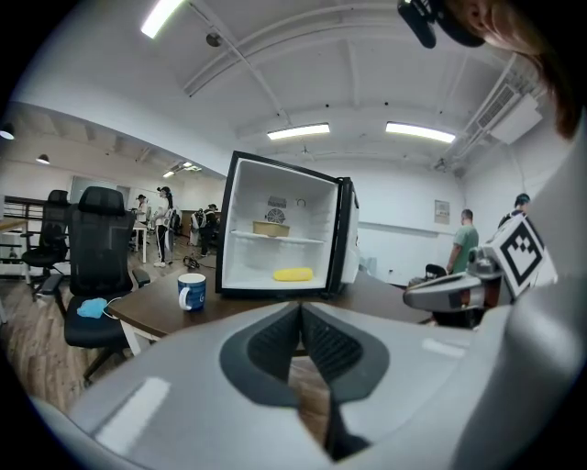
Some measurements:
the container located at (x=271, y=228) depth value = 48.6 centimetres.
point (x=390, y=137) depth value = 235.9 centimetres.
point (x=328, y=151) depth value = 335.6 centimetres.
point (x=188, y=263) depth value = 62.4 centimetres.
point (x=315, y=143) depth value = 321.8 centimetres.
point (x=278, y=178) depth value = 53.0 centimetres.
